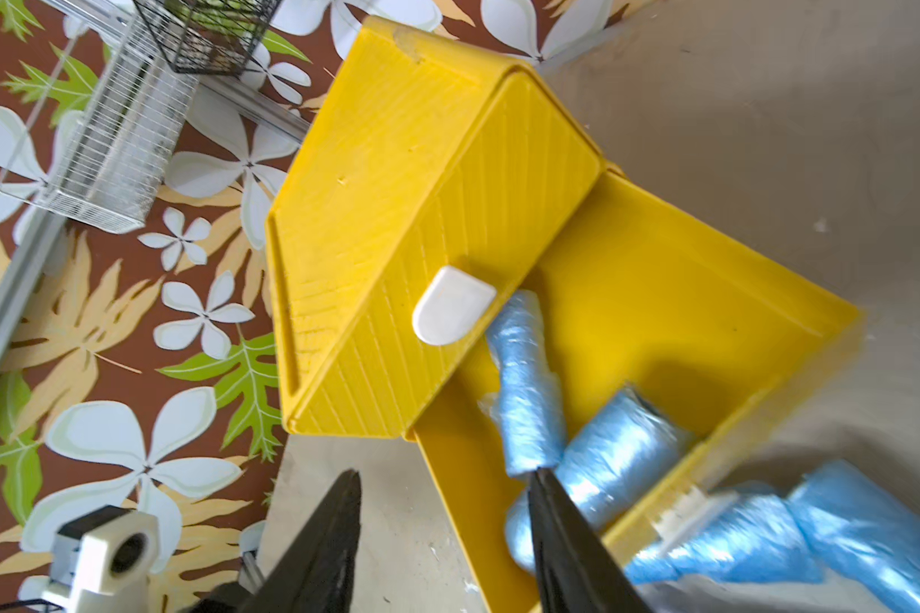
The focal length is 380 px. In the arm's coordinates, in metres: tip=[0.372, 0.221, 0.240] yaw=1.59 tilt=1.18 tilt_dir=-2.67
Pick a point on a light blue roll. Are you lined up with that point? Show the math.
Light blue roll: pixel (630, 445)
Going straight down, the gripper lands at: (646, 498)
Offset right in the picture ≈ 0.001 m
Offset up in the picture ≈ 0.020 m
Picture right, in the arm's axes = (cos(yaw), sin(yaw)) = (cos(1.59), sin(1.59)) = (-0.019, 1.000)
Picture up, in the arm's axes = (-sin(yaw), cos(yaw)) = (-1.000, -0.019)
Move = offset right × picture right + offset up × picture up = 0.001 × (-0.019, 1.000) + 0.020 × (-1.000, -0.019) = (-0.020, 0.001) m
New position = tip + move = (0.372, 0.221) + (-0.020, 0.001) = (0.352, 0.222) m
Distance to move = √((-0.020)² + 0.001²) = 0.02002 m
Lined up (within 0.02 m)? 0.02002 ≥ 0.02, so no
